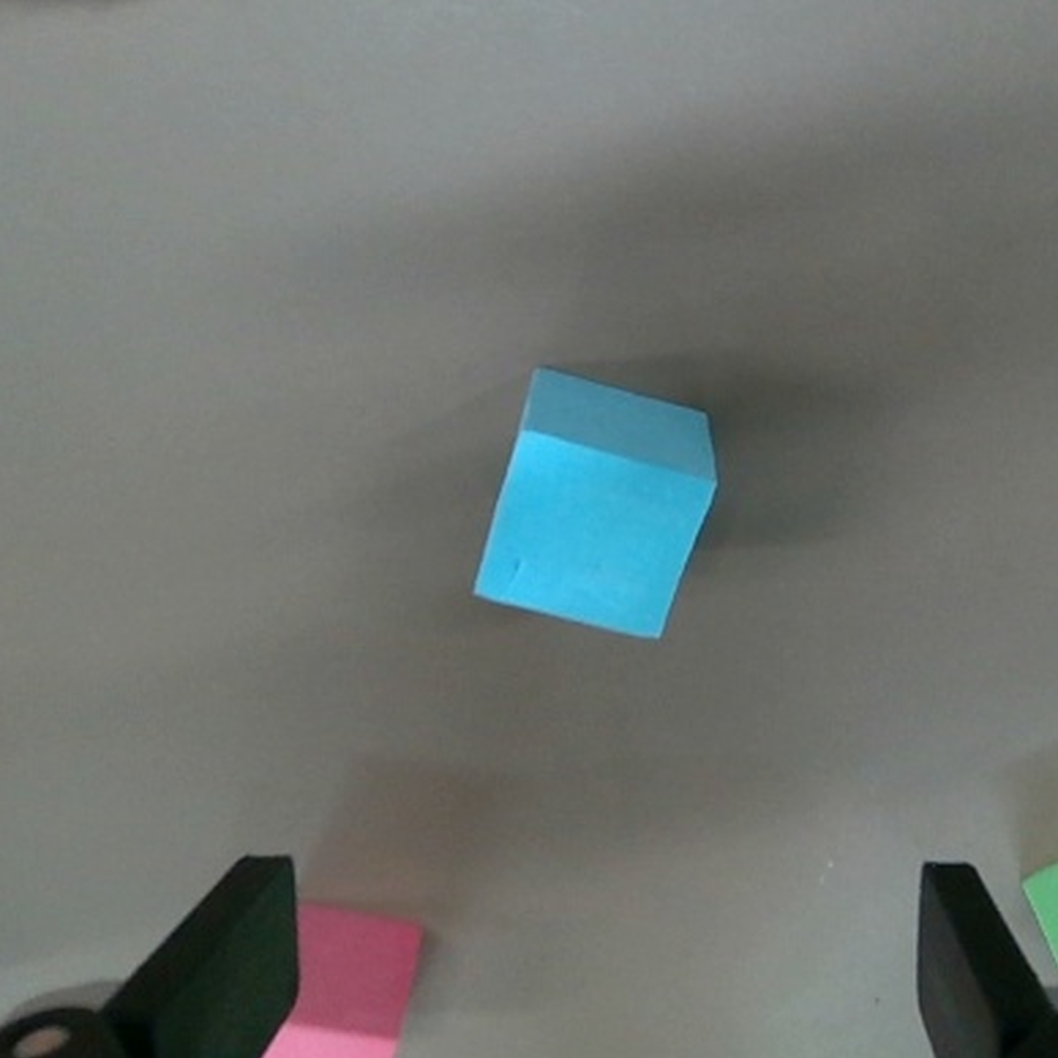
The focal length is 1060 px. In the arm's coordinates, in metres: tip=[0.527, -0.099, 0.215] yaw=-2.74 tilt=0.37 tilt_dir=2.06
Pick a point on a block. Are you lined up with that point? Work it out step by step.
Block: at (595, 505)
Where the gripper would land: (621, 437)
Offset right in the picture ≈ -0.008 m
Offset up in the picture ≈ -0.017 m
Picture right, in the arm's axes = (cos(yaw), sin(yaw)) = (cos(-2.74), sin(-2.74)) = (-0.920, -0.391)
Picture up, in the arm's axes = (-sin(yaw), cos(yaw)) = (0.391, -0.920)
Move = offset right × picture right + offset up × picture up = -0.008 × (-0.920, -0.391) + (-0.017) × (0.391, -0.920) = (0.001, 0.019) m
Goal = tip + move = (0.527, -0.099) + (0.001, 0.019) = (0.528, -0.080) m
Distance to move = √(0.001² + 0.019²) = 0.019 m
Lined up (within 0.02 m)? 0.019 < 0.02, so yes
